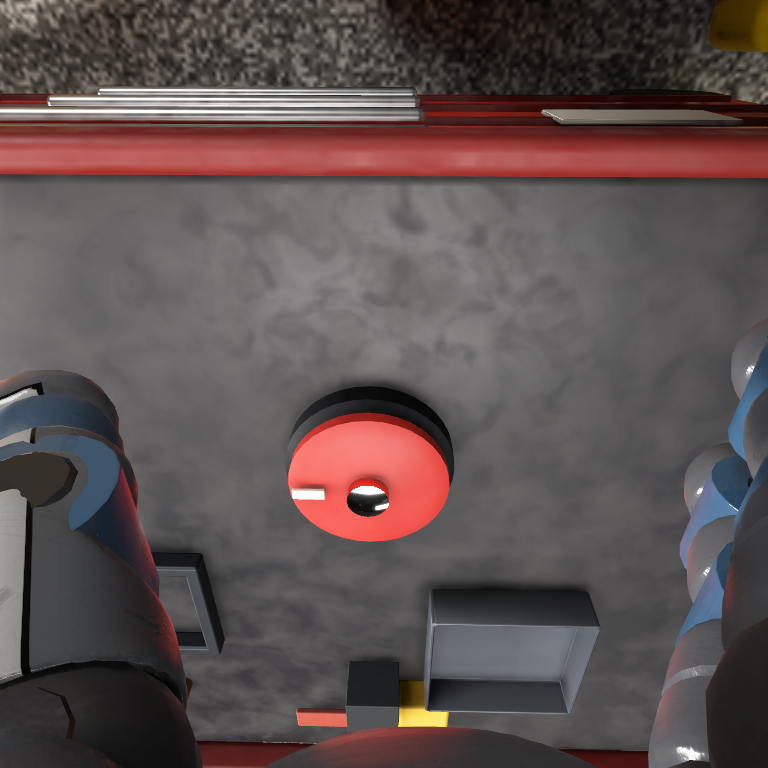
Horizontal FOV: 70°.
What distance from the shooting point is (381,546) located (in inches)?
17.85

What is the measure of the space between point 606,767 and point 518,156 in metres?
0.678

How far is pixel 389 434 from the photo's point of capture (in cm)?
34.6

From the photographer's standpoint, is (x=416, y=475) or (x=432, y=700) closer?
(x=416, y=475)

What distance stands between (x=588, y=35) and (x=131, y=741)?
3.850ft

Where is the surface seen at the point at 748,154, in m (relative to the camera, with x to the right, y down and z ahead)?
(0.173, -0.109, 0.259)

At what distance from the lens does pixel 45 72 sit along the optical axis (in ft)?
3.289

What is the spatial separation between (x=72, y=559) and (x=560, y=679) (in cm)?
59.3

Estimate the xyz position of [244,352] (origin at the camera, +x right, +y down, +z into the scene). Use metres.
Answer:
(-0.091, -0.021, 0.357)

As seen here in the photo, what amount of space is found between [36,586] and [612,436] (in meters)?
0.384

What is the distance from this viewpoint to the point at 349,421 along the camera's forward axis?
345 mm

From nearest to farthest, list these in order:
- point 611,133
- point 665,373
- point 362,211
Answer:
point 611,133, point 362,211, point 665,373

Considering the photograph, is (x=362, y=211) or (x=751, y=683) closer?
(x=751, y=683)

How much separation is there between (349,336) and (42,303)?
19.2 centimetres

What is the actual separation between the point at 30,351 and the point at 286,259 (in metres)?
0.187

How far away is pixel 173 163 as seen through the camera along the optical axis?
266 millimetres

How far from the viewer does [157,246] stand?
32.0 cm

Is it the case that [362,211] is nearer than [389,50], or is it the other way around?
[362,211]

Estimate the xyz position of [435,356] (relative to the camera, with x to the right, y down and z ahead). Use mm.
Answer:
(34, -18, 355)

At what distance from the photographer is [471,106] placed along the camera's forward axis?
2.242 feet

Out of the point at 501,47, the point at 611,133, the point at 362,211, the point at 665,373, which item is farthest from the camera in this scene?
the point at 501,47

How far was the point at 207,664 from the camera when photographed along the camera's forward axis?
1.812 ft

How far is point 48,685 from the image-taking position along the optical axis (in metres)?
0.053
